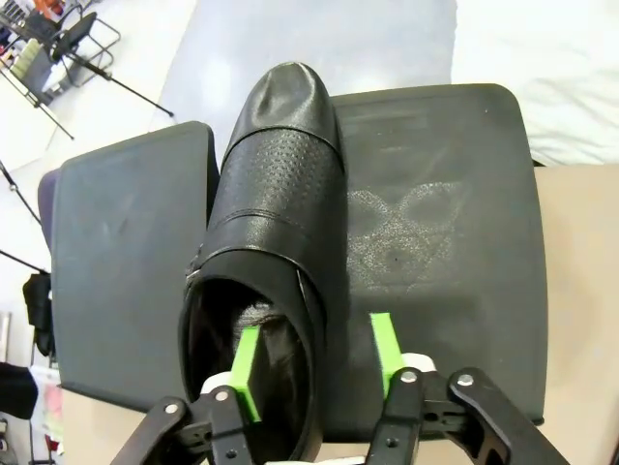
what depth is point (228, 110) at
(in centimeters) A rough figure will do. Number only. 174
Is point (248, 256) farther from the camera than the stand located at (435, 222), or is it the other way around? stand located at (435, 222)
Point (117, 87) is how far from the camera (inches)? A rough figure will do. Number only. 86
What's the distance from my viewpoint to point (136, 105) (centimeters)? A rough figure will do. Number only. 201
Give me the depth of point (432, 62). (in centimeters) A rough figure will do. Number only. 152
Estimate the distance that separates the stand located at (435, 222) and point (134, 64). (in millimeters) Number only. 2785
